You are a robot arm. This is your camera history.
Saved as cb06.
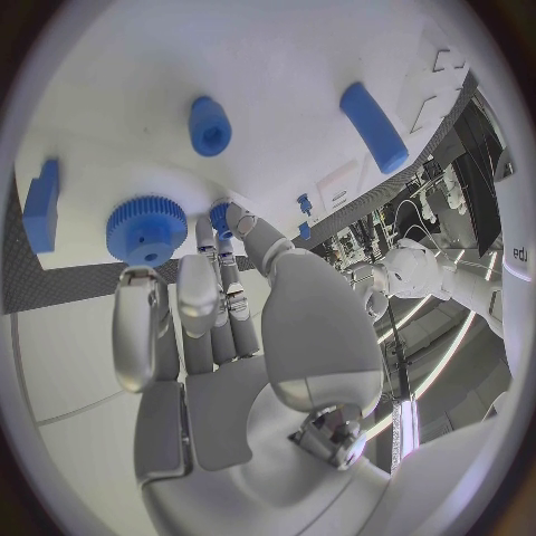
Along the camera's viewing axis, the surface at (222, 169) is 8 centimetres out.
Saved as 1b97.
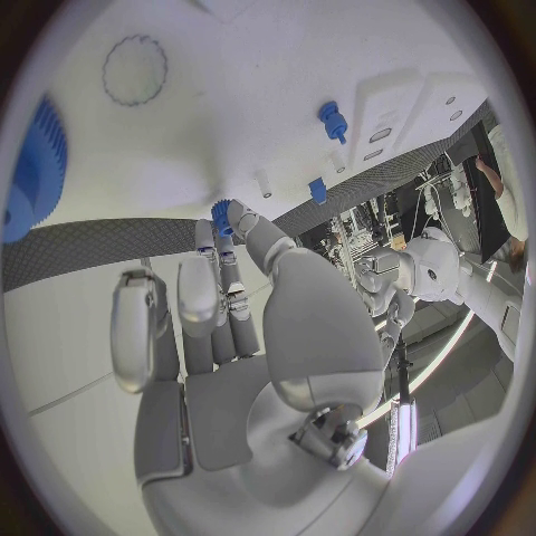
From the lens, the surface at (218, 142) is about 7 centimetres away.
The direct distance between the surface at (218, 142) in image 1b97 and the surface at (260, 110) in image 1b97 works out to 3 centimetres.
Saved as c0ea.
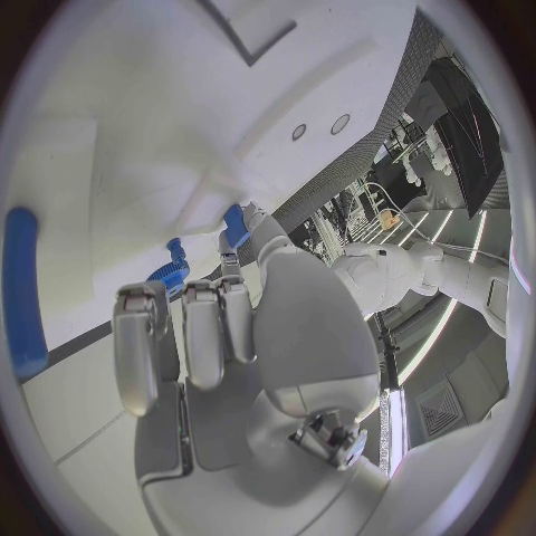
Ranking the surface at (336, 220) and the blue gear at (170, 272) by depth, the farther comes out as the surface at (336, 220).
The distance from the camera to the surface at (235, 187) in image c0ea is 12 centimetres.
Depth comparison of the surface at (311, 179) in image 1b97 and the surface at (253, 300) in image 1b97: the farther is the surface at (253, 300) in image 1b97.
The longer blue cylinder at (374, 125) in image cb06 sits 5 centimetres from the camera.
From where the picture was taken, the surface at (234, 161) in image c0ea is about 9 centimetres away.
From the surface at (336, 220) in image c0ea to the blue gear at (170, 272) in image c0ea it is 76 centimetres.
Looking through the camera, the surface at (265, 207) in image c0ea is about 19 centimetres away.
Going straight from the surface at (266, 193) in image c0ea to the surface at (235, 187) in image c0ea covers 5 centimetres.
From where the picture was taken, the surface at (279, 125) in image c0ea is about 8 centimetres away.
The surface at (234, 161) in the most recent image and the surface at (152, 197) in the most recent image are 6 centimetres apart.
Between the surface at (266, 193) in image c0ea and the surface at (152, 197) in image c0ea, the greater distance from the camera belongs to the surface at (266, 193) in image c0ea.
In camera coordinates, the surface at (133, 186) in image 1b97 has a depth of 7 centimetres.
